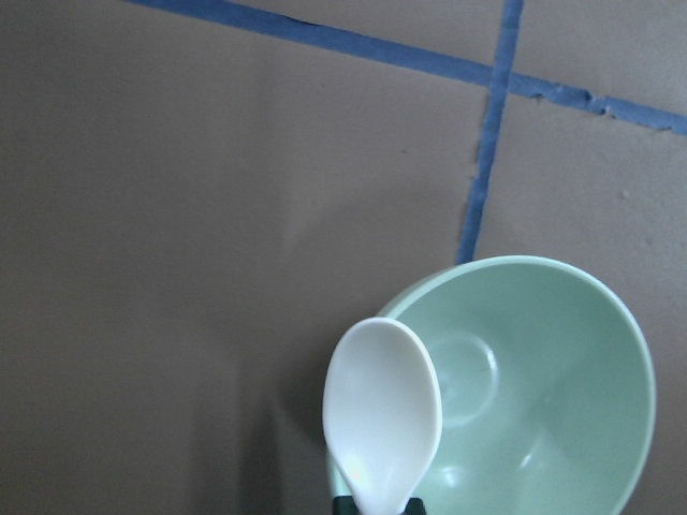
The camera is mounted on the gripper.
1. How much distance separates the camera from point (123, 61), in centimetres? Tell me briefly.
Around 20.3 centimetres.
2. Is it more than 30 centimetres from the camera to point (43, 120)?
Nope.
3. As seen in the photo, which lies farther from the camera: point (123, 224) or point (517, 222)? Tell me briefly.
Point (517, 222) is more distant.
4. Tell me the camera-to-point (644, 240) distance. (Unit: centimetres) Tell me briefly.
25.7 centimetres.
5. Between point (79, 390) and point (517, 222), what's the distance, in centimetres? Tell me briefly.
Close to 21.2 centimetres.
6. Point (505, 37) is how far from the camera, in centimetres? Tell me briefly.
It's roughly 23.2 centimetres from the lens.
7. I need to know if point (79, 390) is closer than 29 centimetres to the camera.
Yep.
